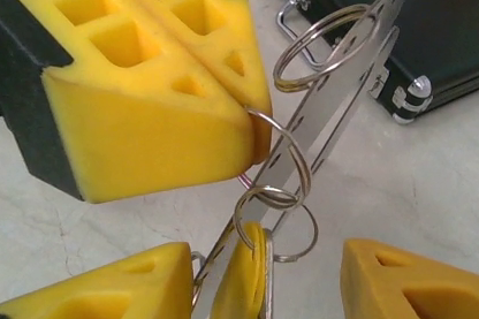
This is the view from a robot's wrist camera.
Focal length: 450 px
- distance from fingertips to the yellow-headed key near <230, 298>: 0.6 inches
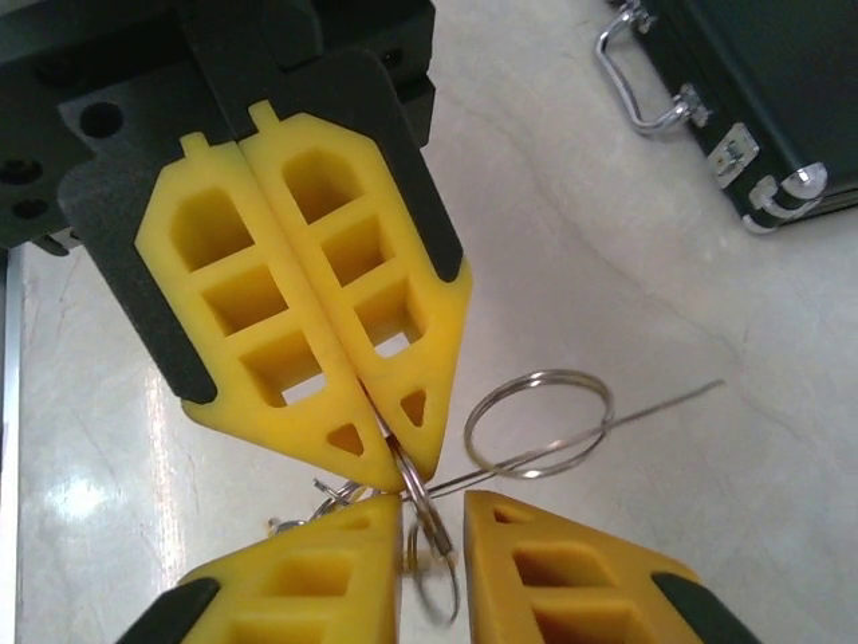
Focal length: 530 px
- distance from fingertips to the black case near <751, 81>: 14.9 inches
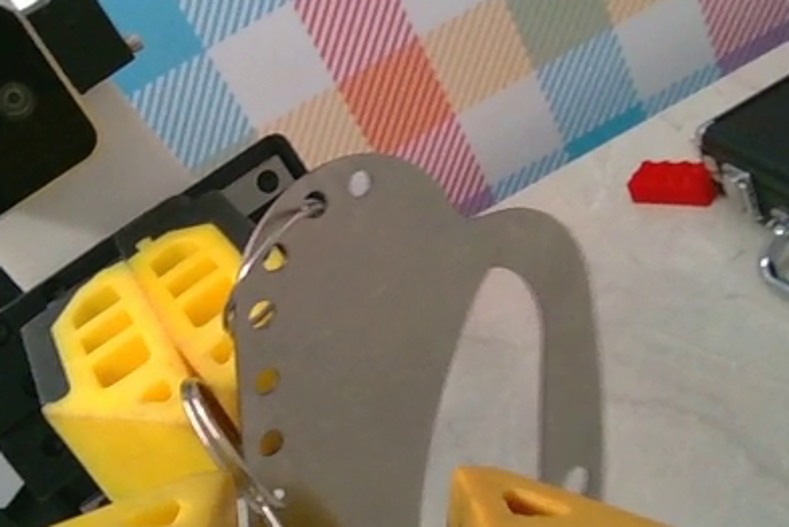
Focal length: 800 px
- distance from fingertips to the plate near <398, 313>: 1.4 inches
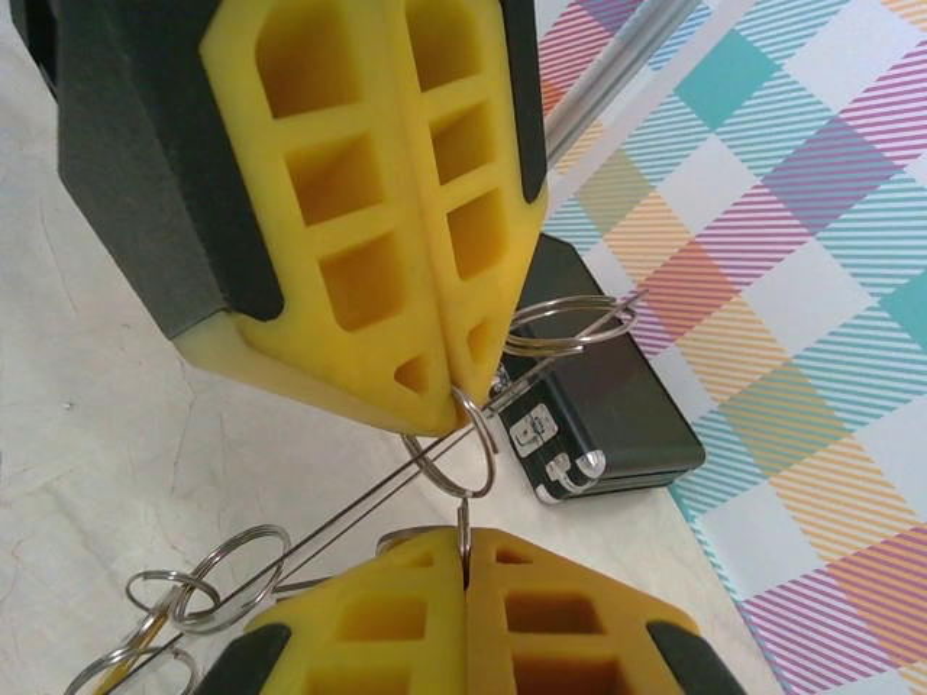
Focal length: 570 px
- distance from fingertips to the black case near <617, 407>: 16.2 inches
